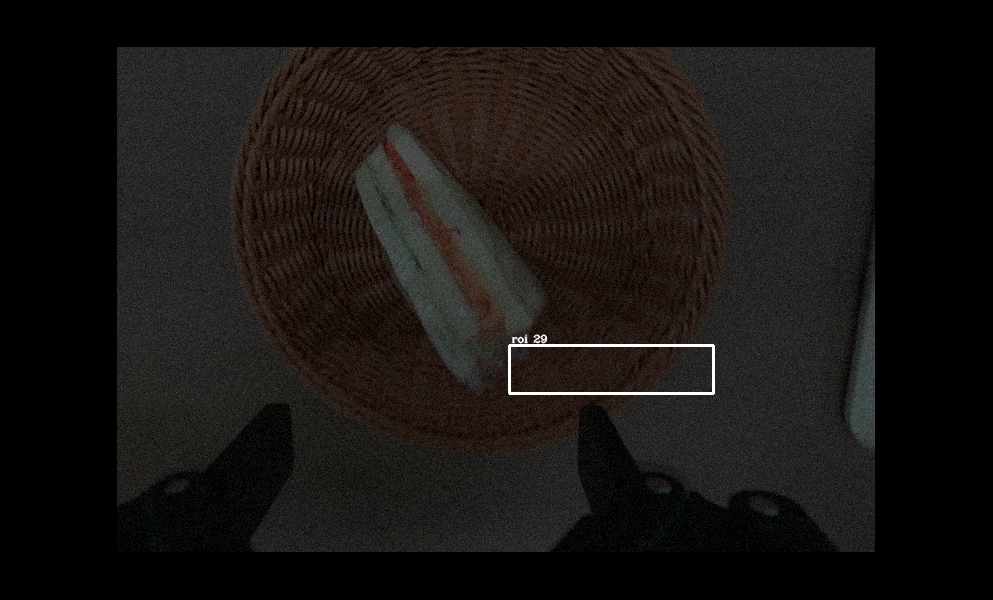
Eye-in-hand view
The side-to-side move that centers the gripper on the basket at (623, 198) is 4.3 inches to the right.
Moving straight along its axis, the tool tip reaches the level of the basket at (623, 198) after 6.7 inches.
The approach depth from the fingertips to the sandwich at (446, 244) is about 3.7 inches.
